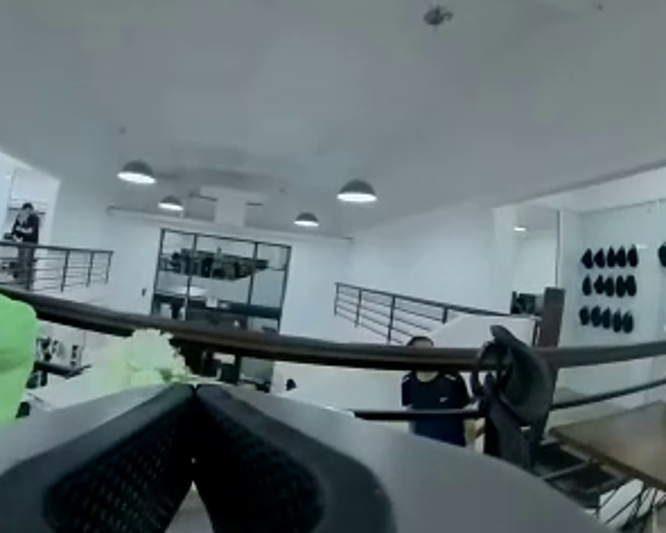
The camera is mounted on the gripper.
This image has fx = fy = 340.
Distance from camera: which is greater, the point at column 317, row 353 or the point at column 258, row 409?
The point at column 317, row 353
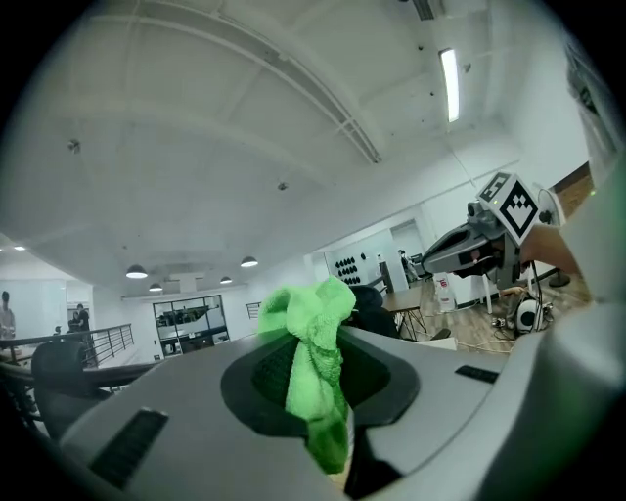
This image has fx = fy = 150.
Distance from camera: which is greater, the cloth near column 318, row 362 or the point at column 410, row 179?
The point at column 410, row 179
